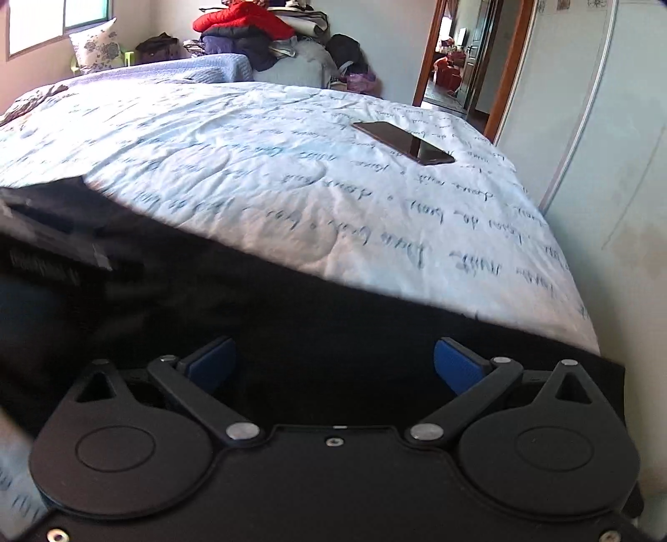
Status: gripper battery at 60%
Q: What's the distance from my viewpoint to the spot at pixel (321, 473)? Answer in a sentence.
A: Seen from the camera, the spot at pixel (321, 473) lies at a depth of 46 millimeters.
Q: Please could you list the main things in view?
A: Bed, phone, black cloth, patterned cushion, fabric pile, window, doorway, gripper
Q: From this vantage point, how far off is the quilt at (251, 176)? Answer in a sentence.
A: The depth of the quilt at (251, 176) is 281 millimeters.
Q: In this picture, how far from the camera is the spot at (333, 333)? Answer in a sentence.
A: The spot at (333, 333) is at a depth of 163 millimeters.
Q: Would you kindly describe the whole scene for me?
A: This looks like a bedroom, with a bed covered by a white quilted spread printed with blue writing. A dark phone lies on the bed, and a black cloth is spread across its near side, just beyond the gripper. Behind the bed are a pile of clothes or bedding, a window on the left and an open doorway on the right.
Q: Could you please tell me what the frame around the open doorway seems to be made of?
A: The door frame seems to be made of brown wood.
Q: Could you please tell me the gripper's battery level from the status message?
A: 60%
